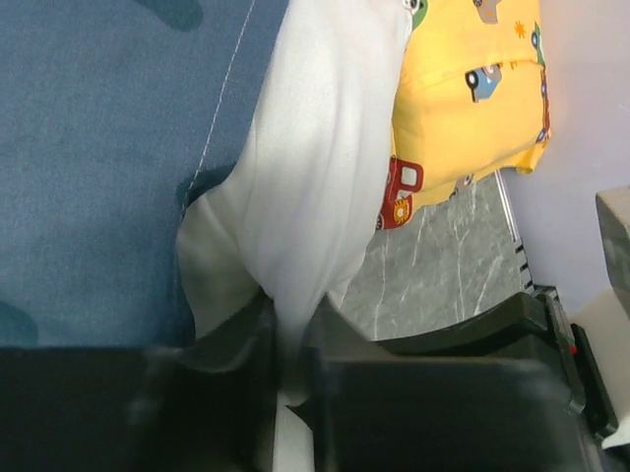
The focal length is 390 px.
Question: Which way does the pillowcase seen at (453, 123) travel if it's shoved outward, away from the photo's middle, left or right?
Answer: right

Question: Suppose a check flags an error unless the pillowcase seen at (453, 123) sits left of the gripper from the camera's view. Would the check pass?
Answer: no

